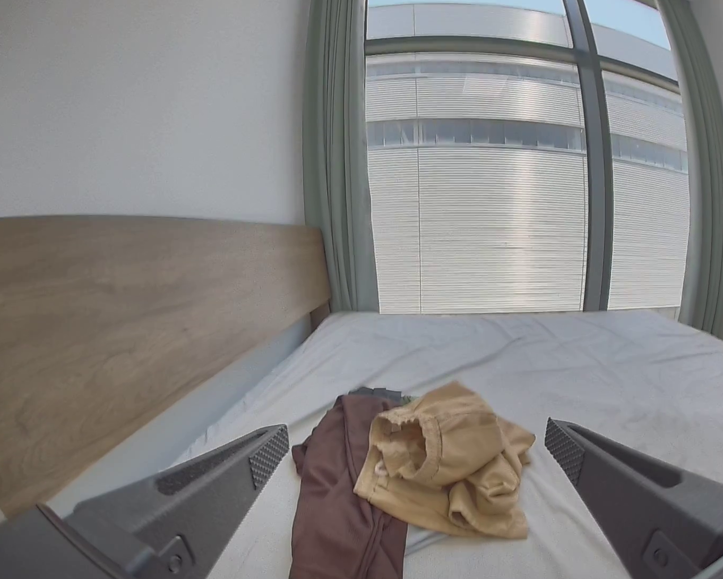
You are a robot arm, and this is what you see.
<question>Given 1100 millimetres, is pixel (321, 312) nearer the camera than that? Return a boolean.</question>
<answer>false</answer>
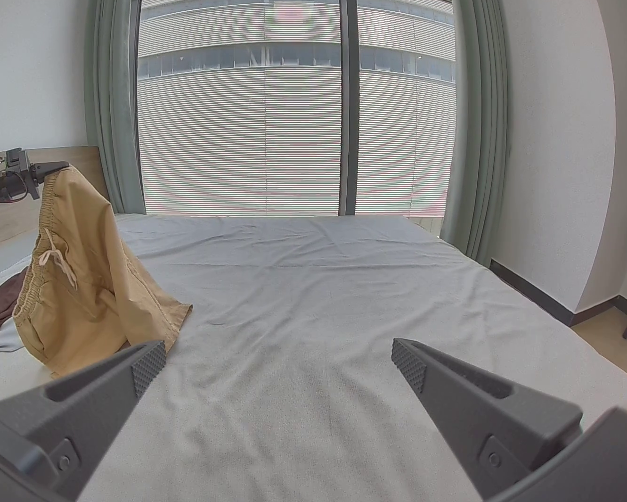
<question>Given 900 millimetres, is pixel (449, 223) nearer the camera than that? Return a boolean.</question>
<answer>false</answer>
